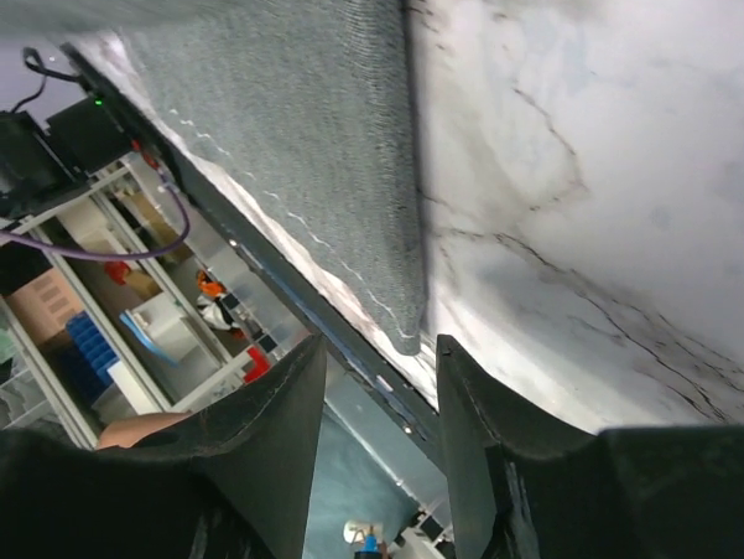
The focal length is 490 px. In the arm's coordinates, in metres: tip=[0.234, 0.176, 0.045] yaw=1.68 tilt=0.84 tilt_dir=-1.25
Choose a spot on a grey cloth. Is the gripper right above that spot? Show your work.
Grey cloth: at (279, 77)
Spot straight below the gripper: (456, 280)
Error right in the picture ≈ -0.081 m
Error up in the picture ≈ 0.036 m
Picture right, in the arm's axes = (cos(yaw), sin(yaw)) = (cos(1.68), sin(1.68)) = (-0.109, 0.994)
Picture up, in the arm's axes = (-sin(yaw), cos(yaw)) = (-0.994, -0.109)
Move = error right × picture right + error up × picture up = -0.081 × (-0.109, 0.994) + 0.036 × (-0.994, -0.109) = (-0.027, -0.084) m
Goal = tip + move = (0.234, 0.176) + (-0.027, -0.084) = (0.207, 0.092) m
Length of the move = √((-0.027)² + (-0.084)²) = 0.088 m
Lined up (within 0.02 m)? 0.088 ≥ 0.02, so no
